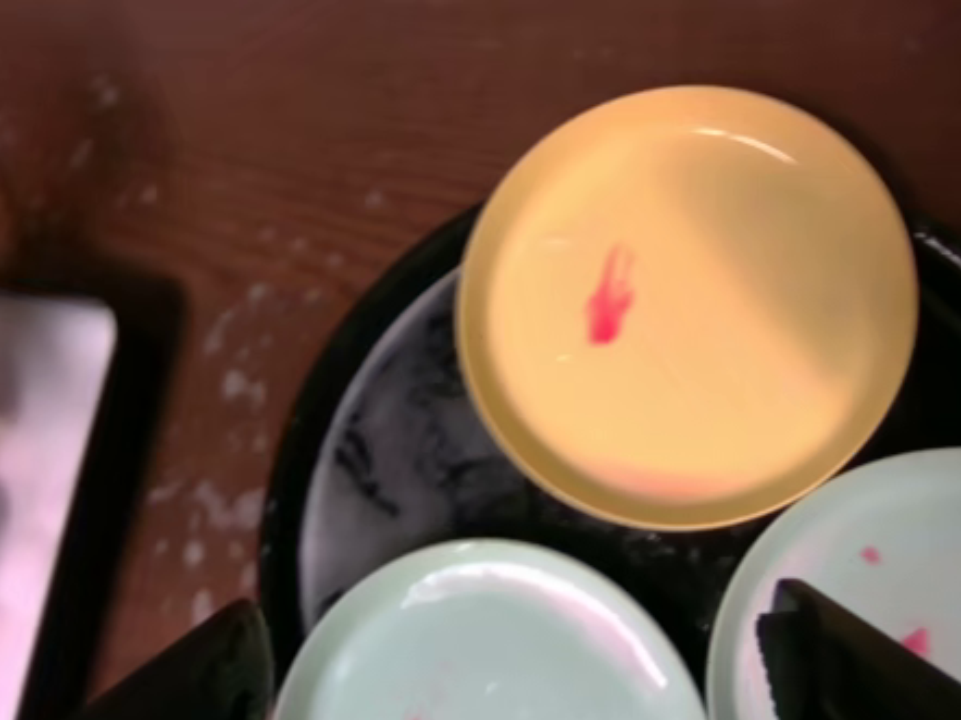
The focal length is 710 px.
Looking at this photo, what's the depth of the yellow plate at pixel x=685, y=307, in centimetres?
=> It's 30.7 centimetres away.
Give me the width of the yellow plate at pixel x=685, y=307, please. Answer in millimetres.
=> My estimate is 184 millimetres.
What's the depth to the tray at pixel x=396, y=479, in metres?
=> The depth is 0.345 metres.
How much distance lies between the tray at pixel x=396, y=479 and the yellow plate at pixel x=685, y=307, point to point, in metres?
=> Looks like 0.158 metres.
